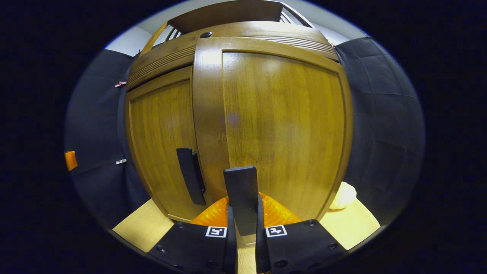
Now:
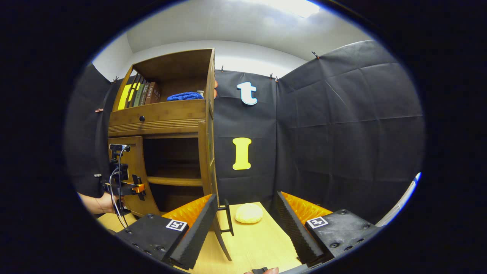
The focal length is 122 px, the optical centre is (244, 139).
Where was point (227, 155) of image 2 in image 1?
hidden
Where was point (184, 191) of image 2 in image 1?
hidden
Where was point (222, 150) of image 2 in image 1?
hidden
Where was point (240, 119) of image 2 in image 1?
hidden
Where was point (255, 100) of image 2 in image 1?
hidden
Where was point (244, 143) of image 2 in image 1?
hidden
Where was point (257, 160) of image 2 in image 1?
hidden
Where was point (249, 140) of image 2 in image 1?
hidden
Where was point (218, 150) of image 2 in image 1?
hidden
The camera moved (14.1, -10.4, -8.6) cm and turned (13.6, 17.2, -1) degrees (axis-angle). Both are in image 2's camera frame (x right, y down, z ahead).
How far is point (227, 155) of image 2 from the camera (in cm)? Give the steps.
In image 1: hidden, so can't triangulate
Depth ≈ 97.9 cm
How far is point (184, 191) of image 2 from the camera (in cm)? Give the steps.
In image 1: hidden, so can't triangulate
Depth ≈ 73.9 cm
